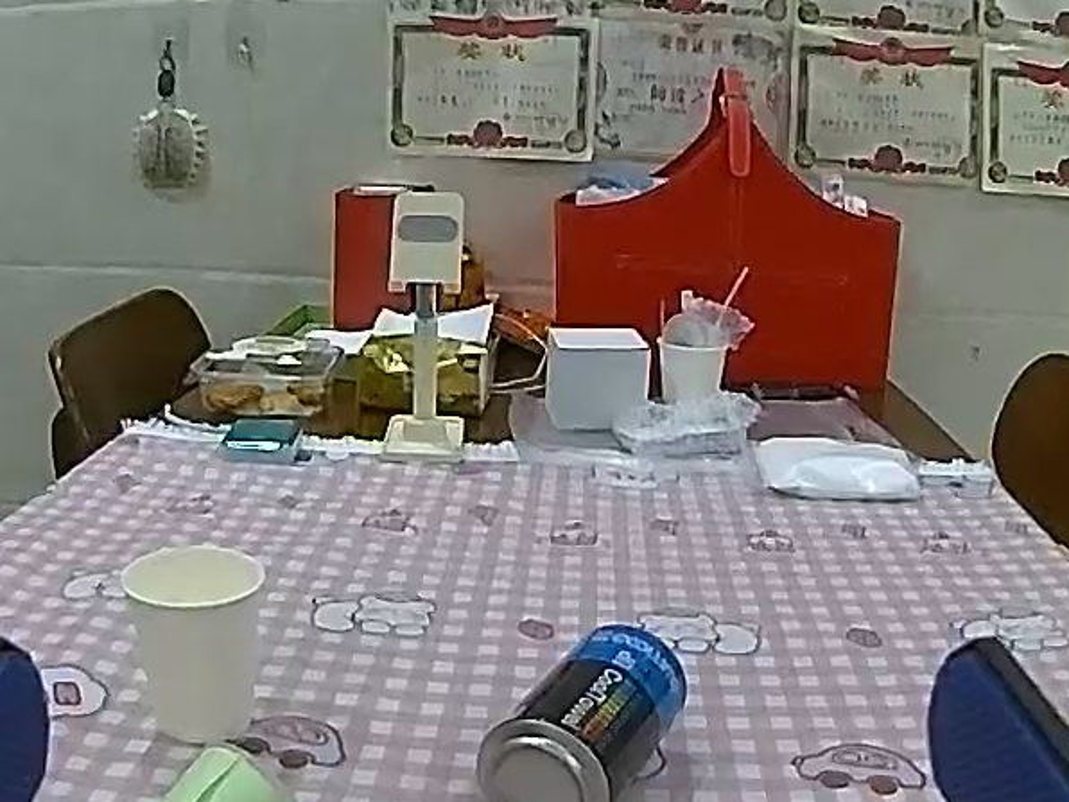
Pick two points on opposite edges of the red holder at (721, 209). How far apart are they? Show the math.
Physical span ~ 41.1 cm
Edges: (554, 218), (898, 234)
Apparent span = sqrt((898 - 554)**2 + (234 - 218)**2) = 344 px
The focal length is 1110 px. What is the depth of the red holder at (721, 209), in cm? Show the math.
Distance from the camera = focal length * physical span / apparent span = 1110 * 41.1 / 344 = 132.6 cm
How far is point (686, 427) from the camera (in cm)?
103.1
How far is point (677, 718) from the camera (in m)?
0.576
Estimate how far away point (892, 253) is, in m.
1.254
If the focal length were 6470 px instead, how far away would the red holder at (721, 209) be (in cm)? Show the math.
Distance from the camera = focal length * physical span / apparent span = 6470 * 41.1 / 344 = 773.0 cm
